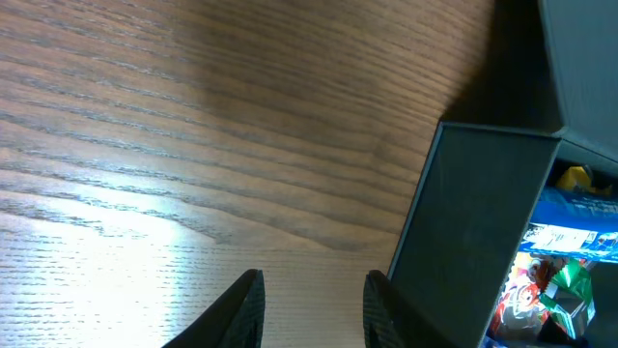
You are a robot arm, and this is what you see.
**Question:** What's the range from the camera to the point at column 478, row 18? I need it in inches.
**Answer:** Approximately 8.5 in.

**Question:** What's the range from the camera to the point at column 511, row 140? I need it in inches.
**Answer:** Approximately 6.9 in.

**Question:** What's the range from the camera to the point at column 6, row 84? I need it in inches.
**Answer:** Approximately 5.5 in.

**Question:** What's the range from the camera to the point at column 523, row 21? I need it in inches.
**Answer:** Approximately 9.0 in.

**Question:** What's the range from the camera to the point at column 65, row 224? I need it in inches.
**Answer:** Approximately 6.2 in.

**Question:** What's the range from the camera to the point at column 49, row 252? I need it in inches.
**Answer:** Approximately 6.3 in.

